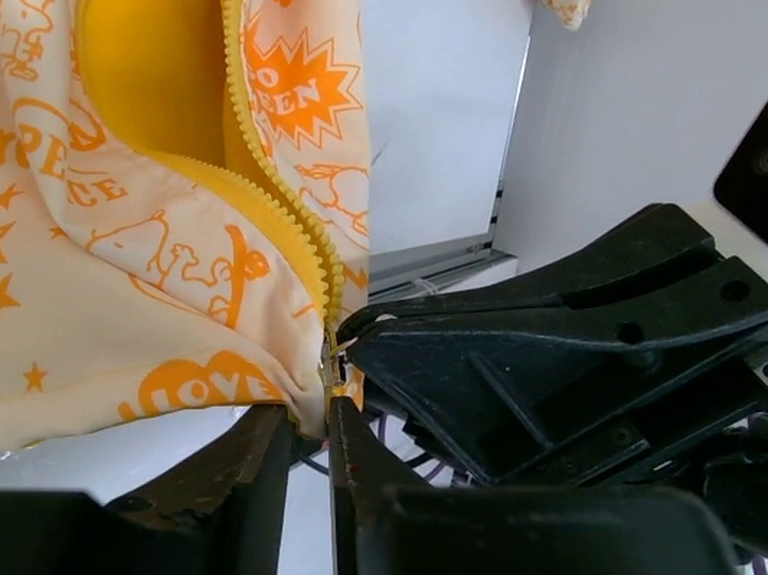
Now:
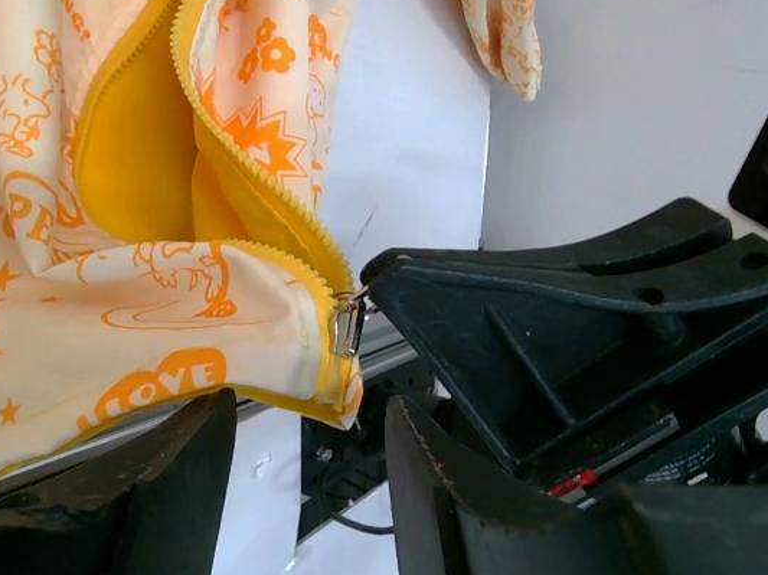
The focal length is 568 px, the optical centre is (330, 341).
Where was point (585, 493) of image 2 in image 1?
hidden
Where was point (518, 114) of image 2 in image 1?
[558, 39]
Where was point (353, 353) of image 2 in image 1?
moved
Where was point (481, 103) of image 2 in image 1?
[522, 27]
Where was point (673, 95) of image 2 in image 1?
[742, 34]
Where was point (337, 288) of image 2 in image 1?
moved
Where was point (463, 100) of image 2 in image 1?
[501, 22]
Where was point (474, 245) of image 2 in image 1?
[495, 186]
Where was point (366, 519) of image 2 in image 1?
hidden
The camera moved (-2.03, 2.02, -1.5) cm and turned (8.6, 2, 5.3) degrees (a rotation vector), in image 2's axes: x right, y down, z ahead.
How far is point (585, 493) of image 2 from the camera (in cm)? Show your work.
Match in image 1: hidden, so can't triangulate
Depth by eye ~ 18.2 cm
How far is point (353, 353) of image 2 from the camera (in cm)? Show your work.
Match in image 1: it moved, so can't triangulate
Depth by eye ~ 16.7 cm
